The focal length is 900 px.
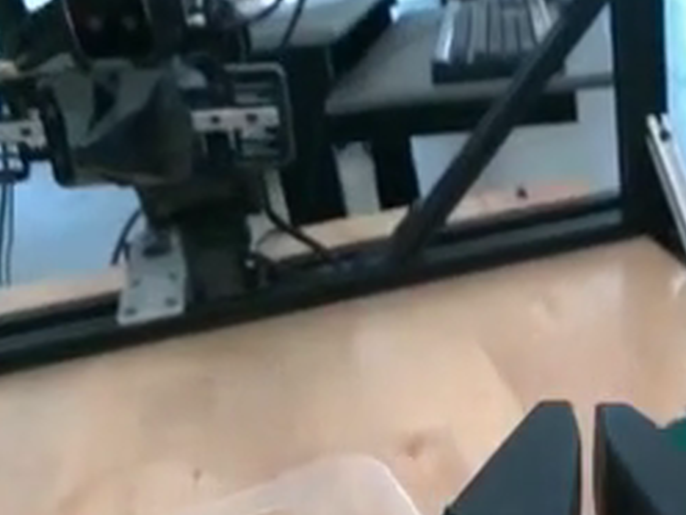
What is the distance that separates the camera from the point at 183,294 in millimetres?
723

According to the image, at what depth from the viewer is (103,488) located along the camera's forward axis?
1.811ft

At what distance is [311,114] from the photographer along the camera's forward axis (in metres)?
1.036

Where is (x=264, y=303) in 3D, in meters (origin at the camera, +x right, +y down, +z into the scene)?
(-0.057, 0.036, 0.714)

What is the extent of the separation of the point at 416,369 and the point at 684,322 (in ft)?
0.623

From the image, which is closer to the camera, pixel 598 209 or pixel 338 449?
pixel 338 449

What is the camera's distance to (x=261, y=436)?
1.864 feet

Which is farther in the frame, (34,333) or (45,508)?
(34,333)

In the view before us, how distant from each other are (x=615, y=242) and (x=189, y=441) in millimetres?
378

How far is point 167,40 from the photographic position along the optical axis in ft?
1.761

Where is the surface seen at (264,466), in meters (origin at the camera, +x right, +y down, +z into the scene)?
(-0.044, 0.123, 0.540)

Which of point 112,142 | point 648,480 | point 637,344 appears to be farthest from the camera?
point 637,344

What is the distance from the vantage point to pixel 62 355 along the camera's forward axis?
707 millimetres

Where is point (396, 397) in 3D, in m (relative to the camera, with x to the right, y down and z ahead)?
(0.036, 0.090, 0.577)

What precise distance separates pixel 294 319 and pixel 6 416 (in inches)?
8.04

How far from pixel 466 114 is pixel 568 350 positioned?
463mm

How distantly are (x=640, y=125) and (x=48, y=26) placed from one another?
1.414 feet

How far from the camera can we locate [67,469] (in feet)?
1.895

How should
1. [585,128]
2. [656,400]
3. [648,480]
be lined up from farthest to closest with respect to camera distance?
[585,128] → [656,400] → [648,480]

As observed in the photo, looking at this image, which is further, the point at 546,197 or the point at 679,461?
the point at 546,197

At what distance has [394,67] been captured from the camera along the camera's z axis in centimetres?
113.1

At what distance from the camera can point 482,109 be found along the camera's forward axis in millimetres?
986

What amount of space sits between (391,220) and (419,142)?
0.199 meters
